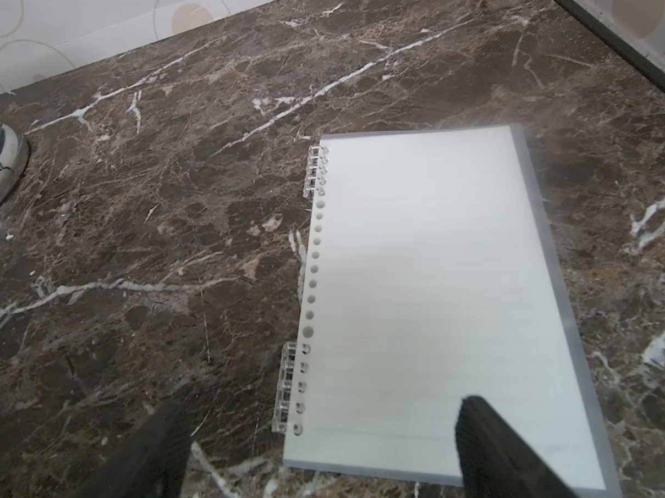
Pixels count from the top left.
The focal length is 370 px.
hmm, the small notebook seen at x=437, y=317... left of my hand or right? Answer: right
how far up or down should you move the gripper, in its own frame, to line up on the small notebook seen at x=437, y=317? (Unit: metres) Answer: down: 0.061 metres
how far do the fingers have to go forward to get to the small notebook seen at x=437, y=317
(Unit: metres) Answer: 0.102 metres
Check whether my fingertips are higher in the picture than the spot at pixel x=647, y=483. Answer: yes
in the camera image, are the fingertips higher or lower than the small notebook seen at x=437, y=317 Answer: lower
